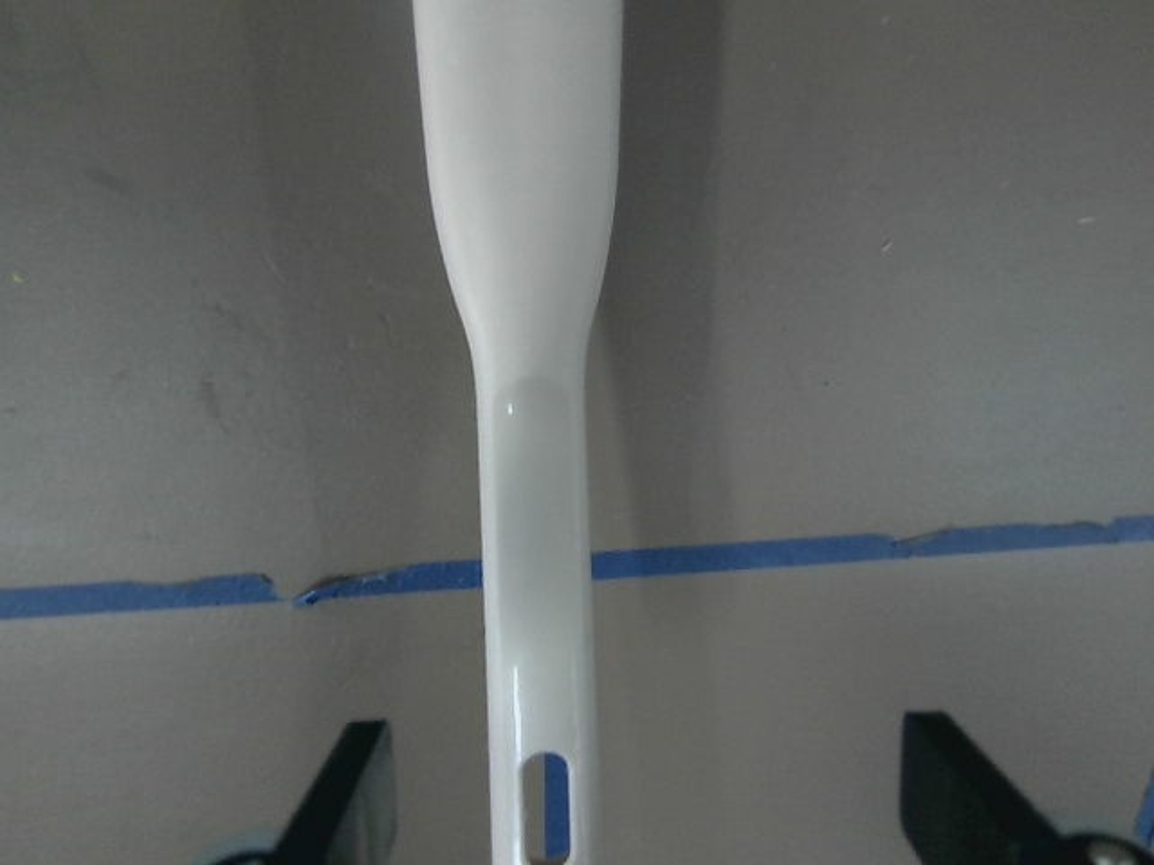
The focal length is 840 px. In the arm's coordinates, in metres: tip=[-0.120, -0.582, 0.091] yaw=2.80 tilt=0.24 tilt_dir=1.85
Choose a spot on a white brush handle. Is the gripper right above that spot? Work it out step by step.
White brush handle: pixel (518, 72)
Where the gripper would land: (576, 533)
Gap right in the picture ≈ -0.016 m
Gap up in the picture ≈ 0.122 m
Picture right, in the arm's axes = (cos(yaw), sin(yaw)) = (cos(2.80), sin(2.80)) = (-0.942, 0.335)
Picture up, in the arm's axes = (-sin(yaw), cos(yaw)) = (-0.335, -0.942)
Move = gap right · picture right + gap up · picture up = -0.016 · (-0.942, 0.335) + 0.122 · (-0.335, -0.942) = (-0.026, -0.120) m
Goal = tip + move = (-0.120, -0.582) + (-0.026, -0.120) = (-0.146, -0.702) m
Length of the move = √((-0.026)² + (-0.120)²) = 0.123 m
Lined up (within 0.02 m)? 0.123 ≥ 0.02, so no
